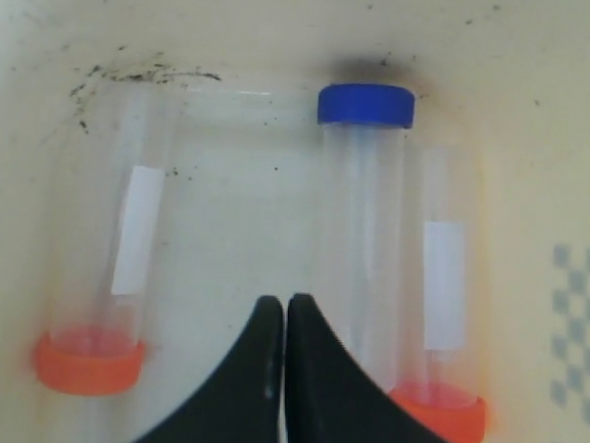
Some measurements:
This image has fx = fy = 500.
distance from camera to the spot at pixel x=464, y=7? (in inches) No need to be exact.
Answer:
5 in
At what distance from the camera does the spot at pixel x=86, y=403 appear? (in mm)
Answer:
188 mm
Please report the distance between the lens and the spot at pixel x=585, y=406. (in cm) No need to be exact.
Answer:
13 cm
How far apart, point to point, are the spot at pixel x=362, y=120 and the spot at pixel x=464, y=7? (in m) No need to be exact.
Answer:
0.05 m
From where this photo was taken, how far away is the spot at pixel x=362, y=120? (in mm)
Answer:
166 mm
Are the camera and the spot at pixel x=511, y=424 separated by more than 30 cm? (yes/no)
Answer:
no
